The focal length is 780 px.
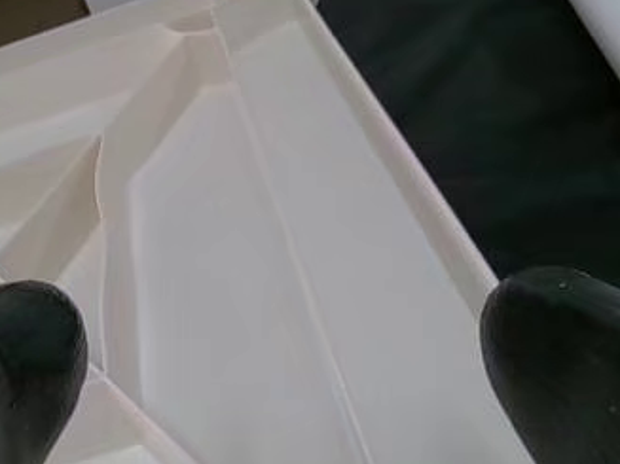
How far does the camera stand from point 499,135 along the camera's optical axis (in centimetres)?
29.5

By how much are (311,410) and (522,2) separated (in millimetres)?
259

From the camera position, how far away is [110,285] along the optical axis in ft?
0.858

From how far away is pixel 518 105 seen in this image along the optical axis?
0.309 metres

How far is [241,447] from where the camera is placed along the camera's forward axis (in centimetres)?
19.4

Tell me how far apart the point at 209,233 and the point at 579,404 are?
0.658 ft

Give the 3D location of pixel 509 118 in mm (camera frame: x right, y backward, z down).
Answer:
(75, -303, -43)

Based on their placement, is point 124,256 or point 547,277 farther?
point 124,256

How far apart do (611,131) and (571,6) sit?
0.110m

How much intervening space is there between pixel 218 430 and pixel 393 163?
4.32 inches

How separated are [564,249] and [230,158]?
0.135m

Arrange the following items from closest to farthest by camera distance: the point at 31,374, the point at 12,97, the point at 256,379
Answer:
the point at 31,374
the point at 256,379
the point at 12,97

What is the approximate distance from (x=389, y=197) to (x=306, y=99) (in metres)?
0.085

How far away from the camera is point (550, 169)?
0.893 ft

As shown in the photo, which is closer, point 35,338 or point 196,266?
point 35,338

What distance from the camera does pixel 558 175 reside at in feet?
0.880

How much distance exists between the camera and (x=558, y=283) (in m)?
0.093

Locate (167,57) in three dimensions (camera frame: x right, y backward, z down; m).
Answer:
(-0.073, -0.389, -0.089)

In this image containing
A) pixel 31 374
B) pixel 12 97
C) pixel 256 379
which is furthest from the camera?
pixel 12 97

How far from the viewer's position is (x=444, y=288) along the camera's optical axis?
8.34 inches

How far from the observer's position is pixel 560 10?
36.7cm

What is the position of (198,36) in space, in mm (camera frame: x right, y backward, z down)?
(-58, -394, -101)
